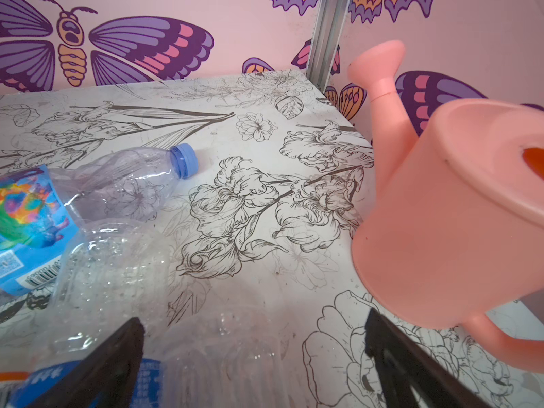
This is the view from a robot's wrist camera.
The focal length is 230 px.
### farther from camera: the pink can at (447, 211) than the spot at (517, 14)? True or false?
False

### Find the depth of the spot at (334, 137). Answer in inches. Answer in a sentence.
From where the picture was taken, the spot at (334, 137) is about 12.6 inches away.

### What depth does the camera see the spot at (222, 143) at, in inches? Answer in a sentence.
The spot at (222, 143) lies at roughly 11.3 inches from the camera.

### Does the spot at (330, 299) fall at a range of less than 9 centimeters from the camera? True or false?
False

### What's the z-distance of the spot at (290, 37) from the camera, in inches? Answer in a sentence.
In camera coordinates, the spot at (290, 37) has a depth of 16.1 inches.

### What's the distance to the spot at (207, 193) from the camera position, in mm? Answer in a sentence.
In this image, the depth of the spot at (207, 193) is roughly 236 millimeters.

